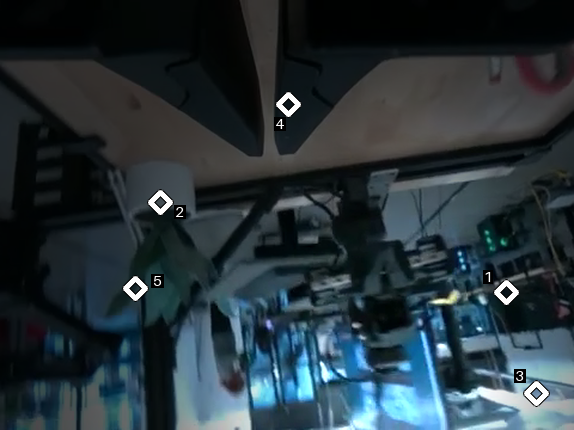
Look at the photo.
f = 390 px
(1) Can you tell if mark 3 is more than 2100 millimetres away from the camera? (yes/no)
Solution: Yes.
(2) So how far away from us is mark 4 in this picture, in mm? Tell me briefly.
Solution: About 74 millimetres from the camera.
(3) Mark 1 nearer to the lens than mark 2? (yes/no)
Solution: No.
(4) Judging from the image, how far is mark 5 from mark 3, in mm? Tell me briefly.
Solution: ~5232 millimetres
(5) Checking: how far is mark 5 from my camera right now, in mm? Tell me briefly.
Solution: Close to 510 millimetres.
